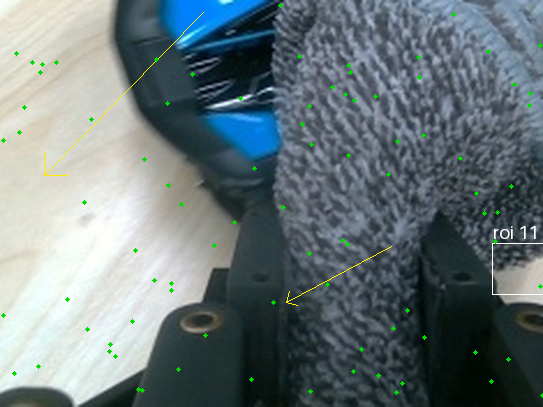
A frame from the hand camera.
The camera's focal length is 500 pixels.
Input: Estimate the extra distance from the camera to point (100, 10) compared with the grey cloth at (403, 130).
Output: 7.3 cm
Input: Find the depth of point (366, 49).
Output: 8.0 cm
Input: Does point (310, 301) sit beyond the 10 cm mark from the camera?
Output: no
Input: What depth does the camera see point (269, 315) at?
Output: 7.2 cm
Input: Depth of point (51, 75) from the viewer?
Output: 14.2 cm
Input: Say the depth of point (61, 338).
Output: 11.7 cm
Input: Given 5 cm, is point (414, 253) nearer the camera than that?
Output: no
